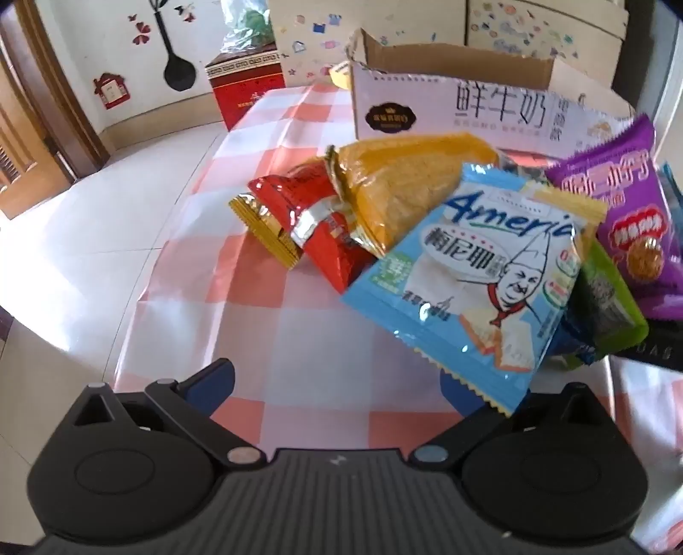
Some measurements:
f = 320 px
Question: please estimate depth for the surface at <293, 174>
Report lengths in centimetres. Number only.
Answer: 18.4

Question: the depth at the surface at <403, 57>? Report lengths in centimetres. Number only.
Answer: 33.4

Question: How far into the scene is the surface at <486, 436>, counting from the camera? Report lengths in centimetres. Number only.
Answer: 6.5

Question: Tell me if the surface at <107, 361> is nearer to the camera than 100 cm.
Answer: yes

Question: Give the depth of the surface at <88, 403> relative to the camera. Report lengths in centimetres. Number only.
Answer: 6.6

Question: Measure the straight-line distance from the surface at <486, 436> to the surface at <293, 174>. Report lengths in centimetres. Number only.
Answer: 17.1

